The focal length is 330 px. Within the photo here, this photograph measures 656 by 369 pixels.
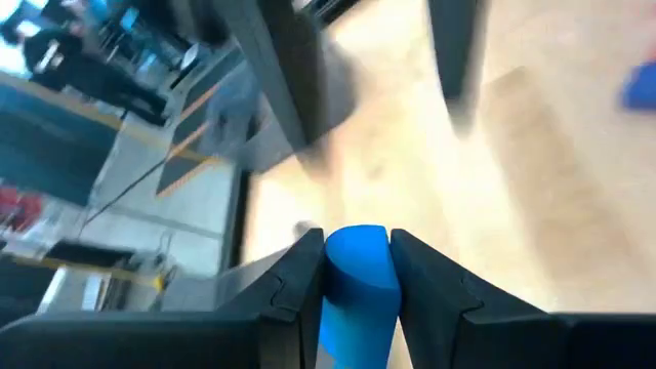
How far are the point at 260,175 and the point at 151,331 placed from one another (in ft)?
1.443

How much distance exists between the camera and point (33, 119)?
132.59 inches

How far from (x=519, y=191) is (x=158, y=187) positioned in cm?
344.4

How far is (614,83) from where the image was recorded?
220mm

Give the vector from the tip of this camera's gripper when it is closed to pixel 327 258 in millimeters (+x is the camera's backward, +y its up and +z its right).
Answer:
(13, -2, -11)

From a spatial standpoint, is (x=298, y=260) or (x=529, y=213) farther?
(x=529, y=213)

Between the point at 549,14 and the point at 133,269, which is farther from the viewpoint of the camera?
the point at 133,269

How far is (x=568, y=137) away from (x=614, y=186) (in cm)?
4.4

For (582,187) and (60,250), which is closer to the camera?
(582,187)

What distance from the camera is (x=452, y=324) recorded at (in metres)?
0.064

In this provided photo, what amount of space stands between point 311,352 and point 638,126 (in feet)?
0.801

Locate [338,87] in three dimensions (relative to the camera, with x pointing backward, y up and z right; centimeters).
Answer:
(-37.5, 11.3, 0.9)

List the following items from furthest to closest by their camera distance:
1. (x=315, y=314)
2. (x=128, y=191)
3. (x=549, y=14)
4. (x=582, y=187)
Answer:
(x=128, y=191), (x=549, y=14), (x=582, y=187), (x=315, y=314)

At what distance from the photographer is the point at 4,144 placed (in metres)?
3.208

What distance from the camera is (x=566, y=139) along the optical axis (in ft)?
0.739

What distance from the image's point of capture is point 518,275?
0.209 meters

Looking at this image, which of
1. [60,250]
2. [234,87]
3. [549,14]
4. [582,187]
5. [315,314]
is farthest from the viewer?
[60,250]

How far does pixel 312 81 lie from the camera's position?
0.128 metres

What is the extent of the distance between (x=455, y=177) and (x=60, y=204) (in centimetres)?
429.2

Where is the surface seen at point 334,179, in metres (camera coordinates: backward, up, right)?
(-0.362, 0.009, 0.004)

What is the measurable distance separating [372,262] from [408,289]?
0.042 ft

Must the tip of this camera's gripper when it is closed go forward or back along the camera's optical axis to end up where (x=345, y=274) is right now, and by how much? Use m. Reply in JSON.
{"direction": "back", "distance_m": 0.019}

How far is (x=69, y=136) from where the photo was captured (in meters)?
3.575

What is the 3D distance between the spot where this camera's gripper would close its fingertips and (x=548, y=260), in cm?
15.7

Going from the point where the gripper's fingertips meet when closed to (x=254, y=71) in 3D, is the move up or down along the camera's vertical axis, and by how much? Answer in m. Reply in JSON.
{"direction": "up", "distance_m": 0.058}

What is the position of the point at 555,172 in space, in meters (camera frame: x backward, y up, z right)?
(-0.221, 0.010, 0.151)

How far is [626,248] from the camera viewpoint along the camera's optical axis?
181 millimetres
